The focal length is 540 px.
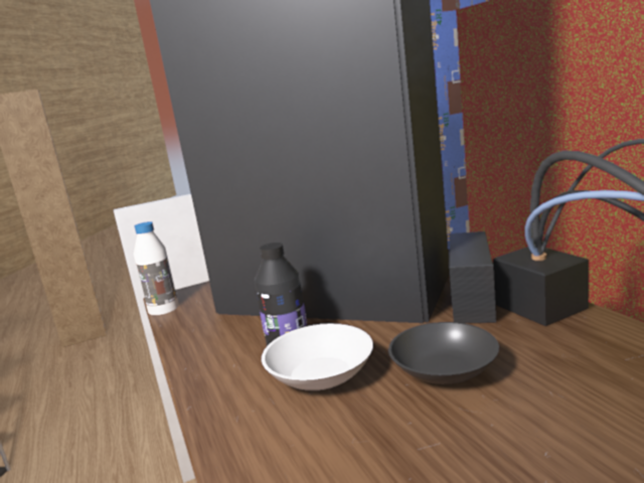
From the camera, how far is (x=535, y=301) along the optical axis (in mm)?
676

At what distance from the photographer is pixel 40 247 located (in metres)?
2.319

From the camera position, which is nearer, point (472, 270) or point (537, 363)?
point (537, 363)

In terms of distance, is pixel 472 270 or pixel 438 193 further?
pixel 438 193

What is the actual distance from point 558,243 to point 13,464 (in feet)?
5.521

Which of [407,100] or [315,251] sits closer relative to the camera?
[407,100]

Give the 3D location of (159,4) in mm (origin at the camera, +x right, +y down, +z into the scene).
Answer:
(-219, -319, 724)

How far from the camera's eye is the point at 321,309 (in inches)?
30.83

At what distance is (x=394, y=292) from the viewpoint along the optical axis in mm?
730

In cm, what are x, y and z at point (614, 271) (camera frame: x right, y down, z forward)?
(49.3, 5.0, 90.8)

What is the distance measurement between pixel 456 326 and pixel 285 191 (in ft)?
0.948

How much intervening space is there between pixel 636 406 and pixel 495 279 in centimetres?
25.7

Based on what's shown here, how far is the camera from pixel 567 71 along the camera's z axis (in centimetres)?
90.1

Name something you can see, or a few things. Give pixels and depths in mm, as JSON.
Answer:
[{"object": "bottle", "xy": [279, 294], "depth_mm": 681}, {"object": "bowl", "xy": [444, 351], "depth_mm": 642}, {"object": "block", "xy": [471, 278], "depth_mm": 690}]

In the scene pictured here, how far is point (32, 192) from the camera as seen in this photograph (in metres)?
2.263

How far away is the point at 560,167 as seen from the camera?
3.152 feet

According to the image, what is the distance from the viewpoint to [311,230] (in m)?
0.748

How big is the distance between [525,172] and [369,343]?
1.954 ft
